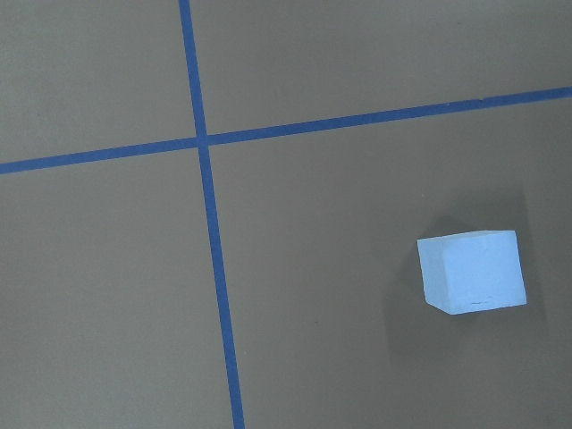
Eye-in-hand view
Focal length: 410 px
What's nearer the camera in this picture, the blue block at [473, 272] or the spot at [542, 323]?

The closer one is the blue block at [473, 272].

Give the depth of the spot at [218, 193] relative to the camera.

The camera is 392 mm from the spot at [218, 193].

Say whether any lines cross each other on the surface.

Yes, two lines cross each other on the surface.

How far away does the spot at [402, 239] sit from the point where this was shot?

390 mm from the camera.

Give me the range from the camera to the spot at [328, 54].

The spot at [328, 54] sits about 395 mm away.

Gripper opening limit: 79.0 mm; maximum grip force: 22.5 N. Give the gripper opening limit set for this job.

79.0 mm

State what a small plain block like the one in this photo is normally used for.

It is normally used for stacking, building or practising pick-and-place.

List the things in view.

A light blue block, dark blue lines, a grey surface

